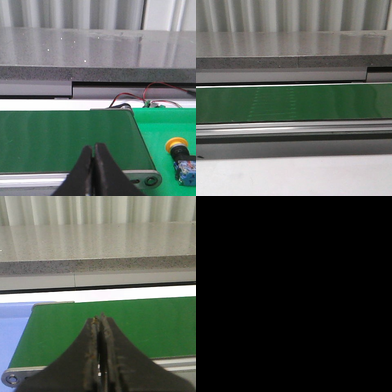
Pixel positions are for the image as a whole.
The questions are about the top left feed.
Question: Which way should I jog the tool to line it up with the belt at column 40, row 140, left or right?
Answer: Left.

Question: Determine the axial distance between the fingertips and the belt at column 40, row 140. Use centimeters. No need to be exact.
Answer: Approx. 18 cm.

